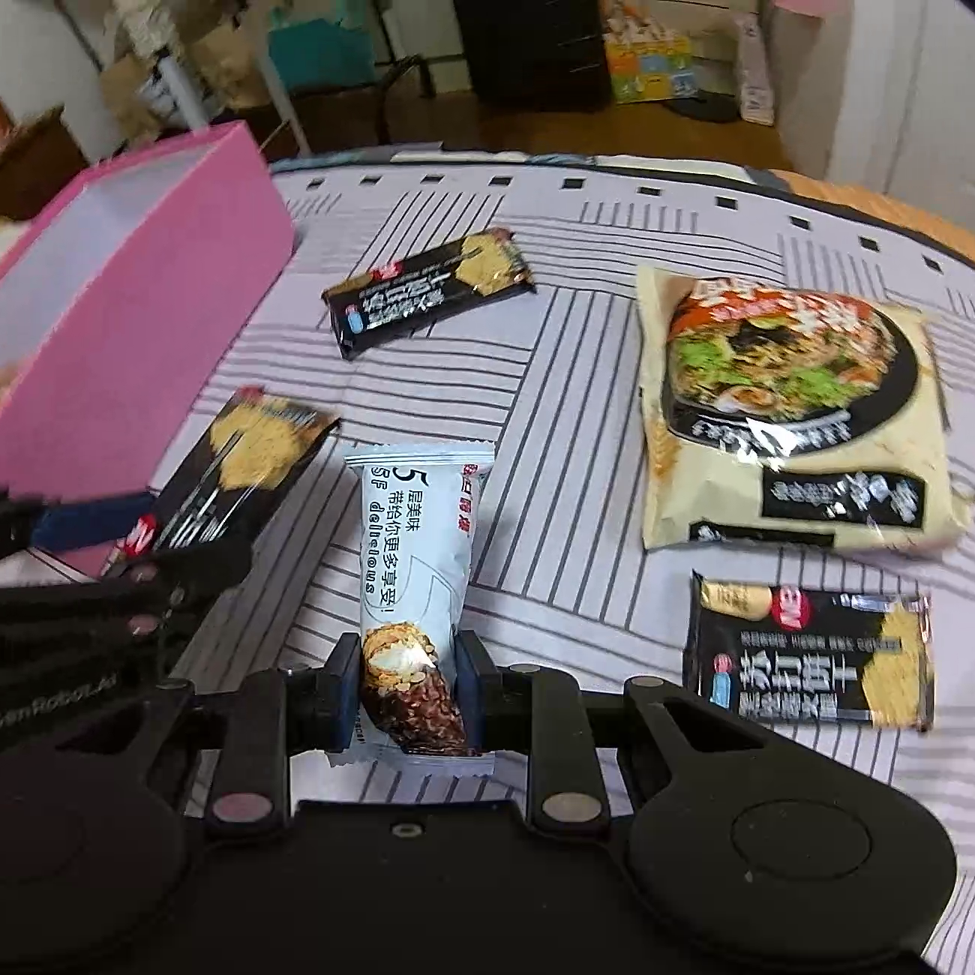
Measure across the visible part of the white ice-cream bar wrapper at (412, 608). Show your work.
Physical span ~ 8.4 cm
Edge pixels: (412, 770), (413, 444)
Apparent span = sqrt((413 - 412)**2 + (770 - 444)**2) = 326 px
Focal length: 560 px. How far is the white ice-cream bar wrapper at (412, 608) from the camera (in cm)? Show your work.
Depth = focal length * physical span / apparent span = 560 * 8.4 / 326 = 14.4 cm
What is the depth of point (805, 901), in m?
0.034
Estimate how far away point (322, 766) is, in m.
0.205
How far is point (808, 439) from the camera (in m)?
0.170
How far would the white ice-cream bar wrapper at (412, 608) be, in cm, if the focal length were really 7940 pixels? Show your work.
Depth = focal length * physical span / apparent span = 7940 * 8.4 / 326 = 204.6 cm
